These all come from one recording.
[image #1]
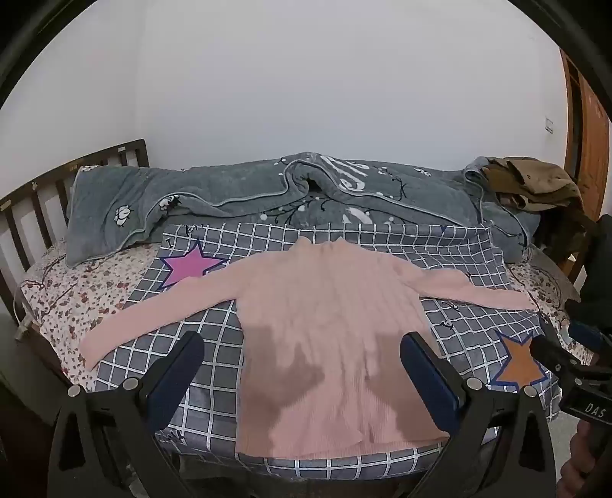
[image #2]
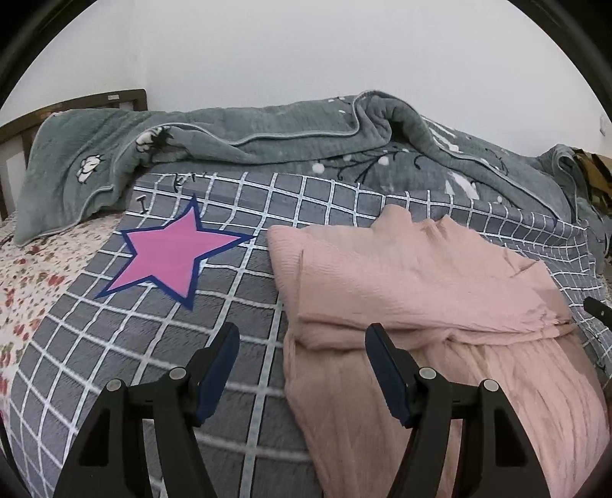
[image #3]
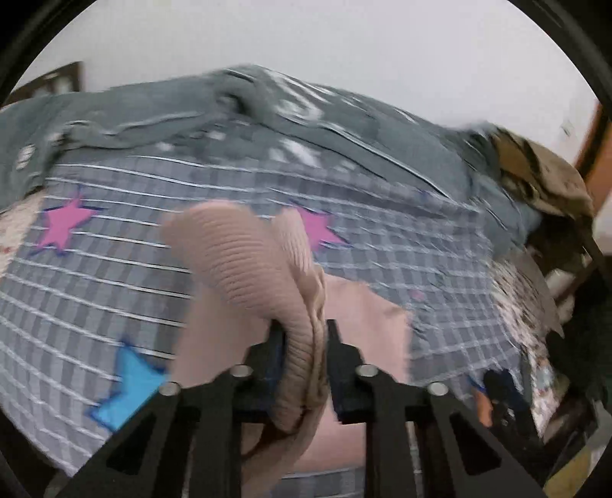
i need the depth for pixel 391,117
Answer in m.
0.519 m
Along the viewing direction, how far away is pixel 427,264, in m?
0.392 m
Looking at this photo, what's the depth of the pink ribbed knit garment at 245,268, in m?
0.094 m
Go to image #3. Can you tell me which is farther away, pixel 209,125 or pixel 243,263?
Pixel 209,125
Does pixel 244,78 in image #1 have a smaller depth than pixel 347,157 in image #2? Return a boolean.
False
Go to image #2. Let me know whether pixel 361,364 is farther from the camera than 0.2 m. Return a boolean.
False
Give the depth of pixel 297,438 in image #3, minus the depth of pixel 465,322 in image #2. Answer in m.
-0.057 m
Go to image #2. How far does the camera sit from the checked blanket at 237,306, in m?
0.184 m
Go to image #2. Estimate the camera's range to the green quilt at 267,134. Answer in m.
0.338 m
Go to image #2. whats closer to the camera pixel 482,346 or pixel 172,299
Pixel 482,346
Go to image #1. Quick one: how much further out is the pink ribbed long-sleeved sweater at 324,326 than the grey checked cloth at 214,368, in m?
0.063 m
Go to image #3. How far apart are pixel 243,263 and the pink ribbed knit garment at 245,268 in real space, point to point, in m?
0.002 m
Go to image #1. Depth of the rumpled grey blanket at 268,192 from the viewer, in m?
0.660 m
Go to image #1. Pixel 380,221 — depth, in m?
0.645 m
